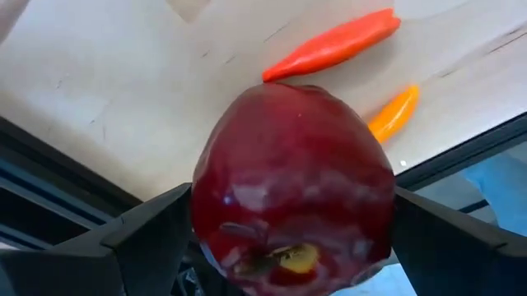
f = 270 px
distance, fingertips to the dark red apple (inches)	1.5
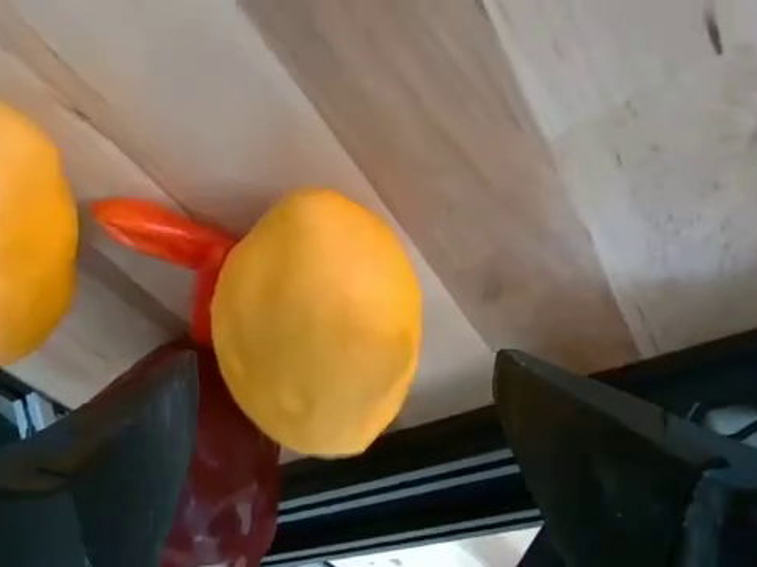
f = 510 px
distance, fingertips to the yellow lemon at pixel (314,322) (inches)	0.7
